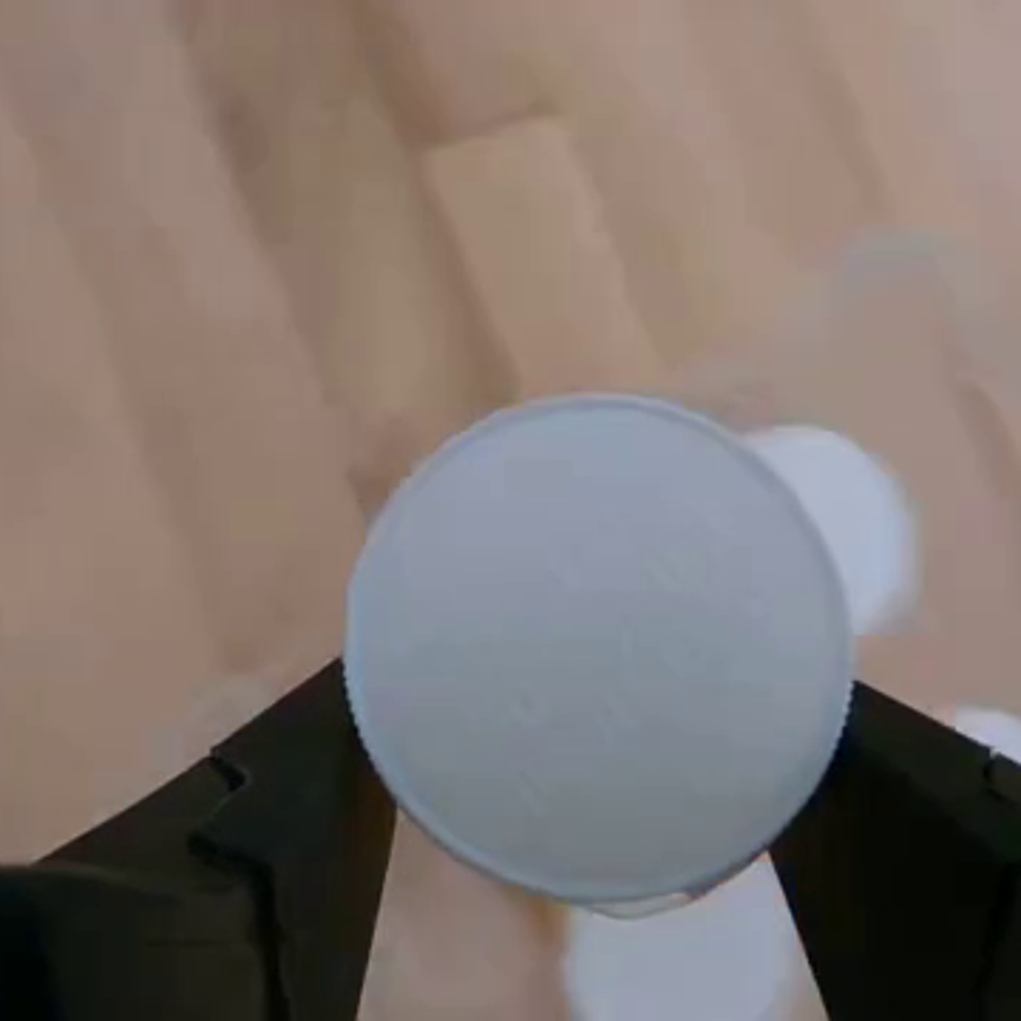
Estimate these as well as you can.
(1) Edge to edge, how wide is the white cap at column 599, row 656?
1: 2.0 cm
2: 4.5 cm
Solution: 2
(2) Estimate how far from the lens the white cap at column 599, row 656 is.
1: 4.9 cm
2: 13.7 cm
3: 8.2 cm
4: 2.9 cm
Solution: 3
